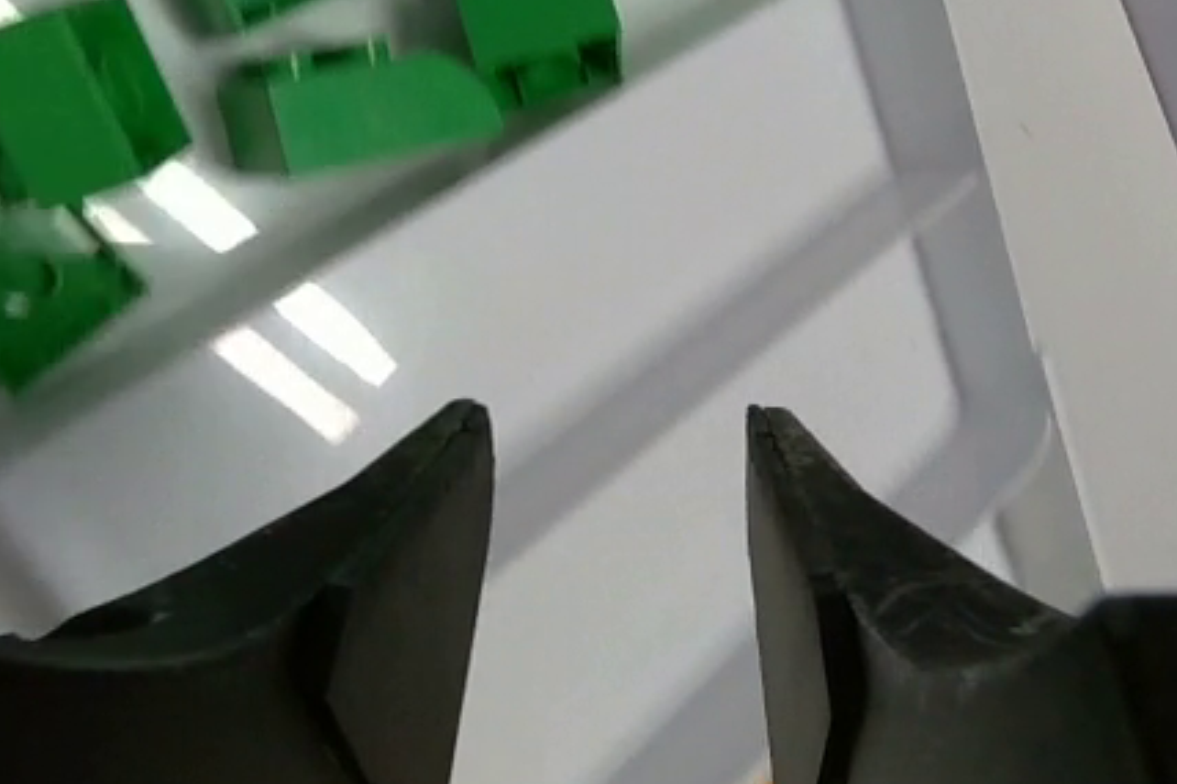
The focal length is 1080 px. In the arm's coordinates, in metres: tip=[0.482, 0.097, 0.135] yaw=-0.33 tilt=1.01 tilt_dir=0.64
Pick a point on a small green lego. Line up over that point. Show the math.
Small green lego: at (336, 105)
Spot straight below the gripper: (285, 339)
Gap right in the picture ≈ -0.001 m
Gap up in the picture ≈ 0.049 m
Picture right, in the arm's axes = (cos(yaw), sin(yaw)) = (cos(-0.33), sin(-0.33)) = (0.946, -0.324)
Picture up, in the arm's axes = (-sin(yaw), cos(yaw)) = (0.324, 0.946)
Move = gap right × picture right + gap up × picture up = -0.001 × (0.946, -0.324) + 0.049 × (0.324, 0.946) = (0.015, 0.047) m
New position = tip + move = (0.482, 0.097) + (0.015, 0.047) = (0.497, 0.144) m
Distance to move = √(0.015² + 0.047²) = 0.049 m
Lined up already (within 0.02 m)? 0.049 ≥ 0.02, so no
